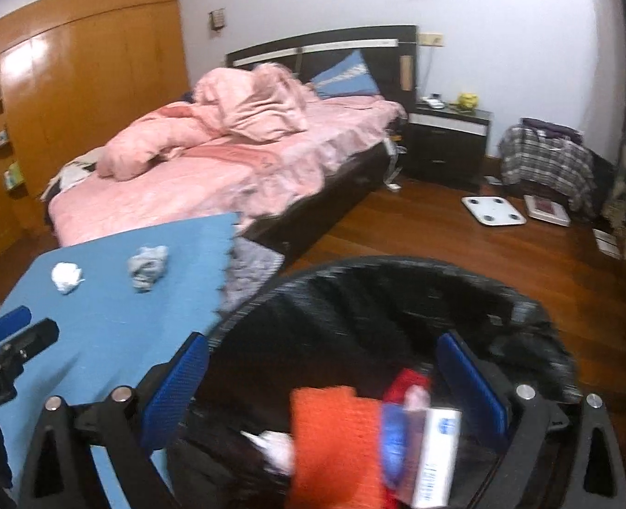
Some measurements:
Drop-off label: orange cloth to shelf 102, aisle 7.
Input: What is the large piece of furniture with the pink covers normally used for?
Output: It is normally used for sleeping and resting.
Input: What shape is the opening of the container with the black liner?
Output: Round
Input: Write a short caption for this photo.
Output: A gripper reaches over a black-lined bin holding a few items in a bedroom with a pink-covered bed.
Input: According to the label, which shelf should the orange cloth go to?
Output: The orange cloth should go to shelf 102.
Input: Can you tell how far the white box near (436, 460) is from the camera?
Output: About 194 millimeters.
